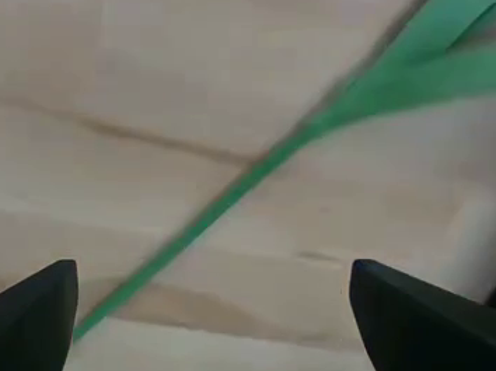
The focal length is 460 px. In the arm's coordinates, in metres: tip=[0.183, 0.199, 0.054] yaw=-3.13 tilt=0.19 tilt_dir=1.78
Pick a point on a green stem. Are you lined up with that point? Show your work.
Green stem: pixel (248, 182)
Going straight down, the gripper lands at: (204, 161)
Gap right in the picture ≈ 0.017 m
Gap up in the picture ≈ -0.008 m
Picture right, in the arm's axes = (cos(yaw), sin(yaw)) = (cos(-3.13), sin(-3.13)) = (-1.000, -0.012)
Picture up, in the arm's axes = (-sin(yaw), cos(yaw)) = (0.012, -1.000)
Move = gap right × picture right + gap up × picture up = 0.017 × (-1.000, -0.012) + (-0.008) × (0.012, -1.000) = (-0.017, 0.008) m
Goal = tip + move = (0.183, 0.199) + (-0.017, 0.008) = (0.166, 0.207) m
Length of the move = √((-0.017)² + 0.008²) = 0.019 m
Lined up (within 0.02 m)? 0.019 < 0.02, so yes
